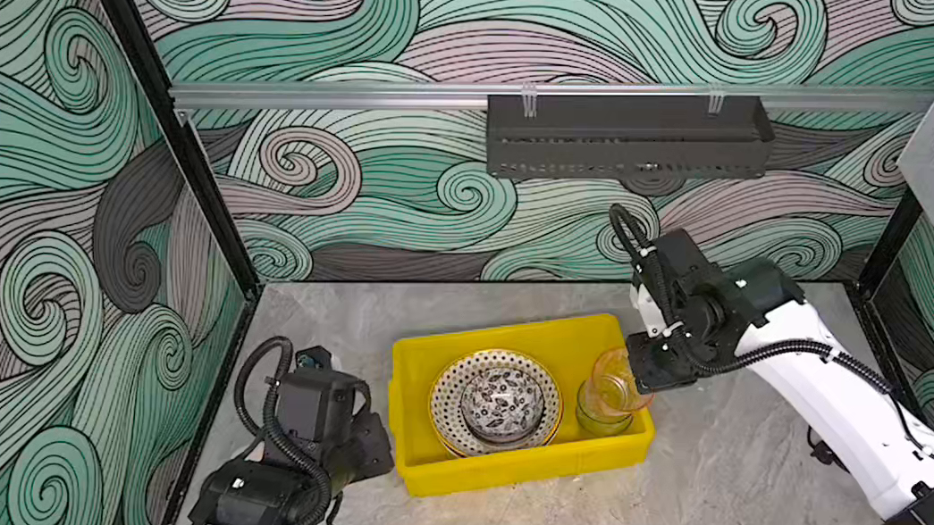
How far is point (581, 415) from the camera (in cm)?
90.3
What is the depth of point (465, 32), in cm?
92.3
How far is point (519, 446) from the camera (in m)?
0.911
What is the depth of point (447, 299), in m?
1.217
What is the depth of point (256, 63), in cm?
95.2
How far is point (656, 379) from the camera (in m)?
0.721
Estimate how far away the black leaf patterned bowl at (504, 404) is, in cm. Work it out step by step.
Edges: (504, 367), (504, 442)
True span ≈ 10.9 cm
Span in the image = 442 − 367 = 75 px
Focal length ≈ 650 px
Depth = focal length × true span / span in the image = 650 × 10.9 / 75 = 94.5 cm
